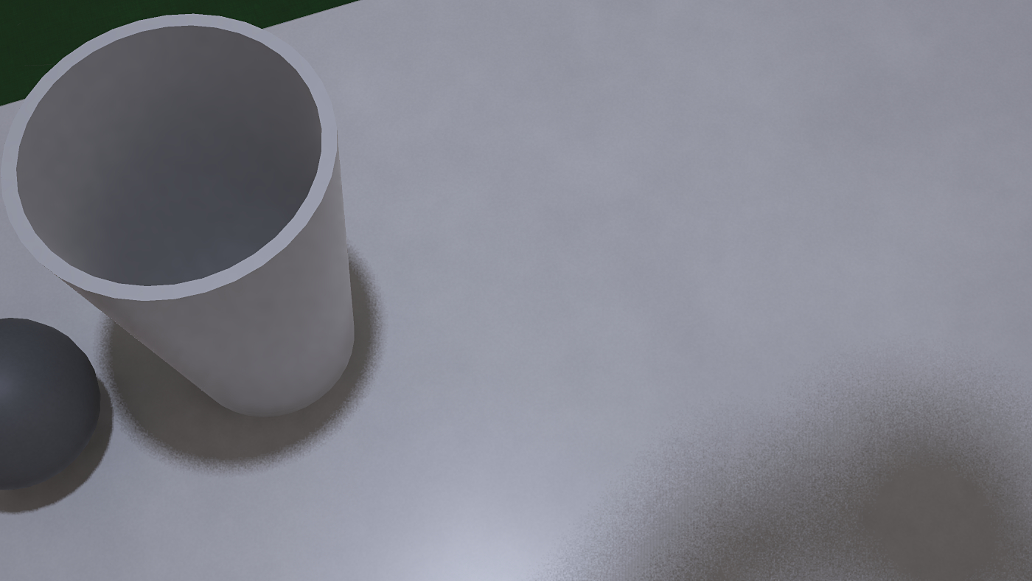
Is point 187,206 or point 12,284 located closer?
point 187,206

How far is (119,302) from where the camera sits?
0.207m

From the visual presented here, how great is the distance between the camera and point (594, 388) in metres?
0.302

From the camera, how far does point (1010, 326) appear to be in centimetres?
31.0

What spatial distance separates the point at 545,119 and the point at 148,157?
0.126 meters

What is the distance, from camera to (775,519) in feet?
0.943

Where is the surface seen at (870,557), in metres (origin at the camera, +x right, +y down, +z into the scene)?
(0.091, 0.068, 0.283)

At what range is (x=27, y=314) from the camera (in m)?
0.311

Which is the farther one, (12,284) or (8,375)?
(12,284)

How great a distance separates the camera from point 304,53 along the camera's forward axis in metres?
0.348

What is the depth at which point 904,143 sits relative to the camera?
33.4 centimetres

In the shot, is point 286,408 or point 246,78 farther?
point 286,408

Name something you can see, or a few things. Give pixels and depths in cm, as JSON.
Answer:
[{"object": "cup", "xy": [194, 198], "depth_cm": 27.8}]

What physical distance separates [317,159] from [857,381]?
158mm

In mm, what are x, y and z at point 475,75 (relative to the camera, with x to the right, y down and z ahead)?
(-13, -67, 345)

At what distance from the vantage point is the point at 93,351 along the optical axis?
1.007 ft

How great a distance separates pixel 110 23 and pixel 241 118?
1326 millimetres
